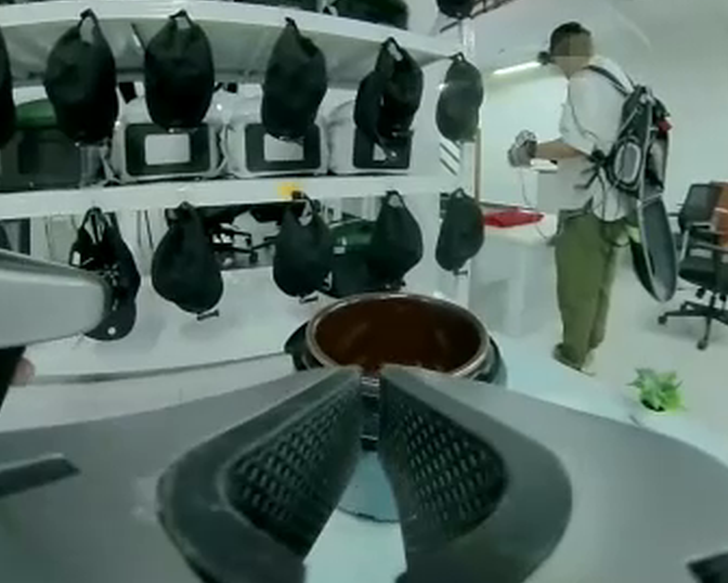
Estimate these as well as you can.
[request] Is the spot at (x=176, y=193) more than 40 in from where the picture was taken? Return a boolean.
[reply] False
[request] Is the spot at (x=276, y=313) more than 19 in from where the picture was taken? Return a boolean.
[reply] True
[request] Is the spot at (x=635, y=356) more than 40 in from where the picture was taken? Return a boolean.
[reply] True
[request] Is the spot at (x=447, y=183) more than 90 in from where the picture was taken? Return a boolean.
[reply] False
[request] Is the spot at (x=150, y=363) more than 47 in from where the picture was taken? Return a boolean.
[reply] False
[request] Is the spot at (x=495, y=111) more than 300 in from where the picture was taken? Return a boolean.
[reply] False
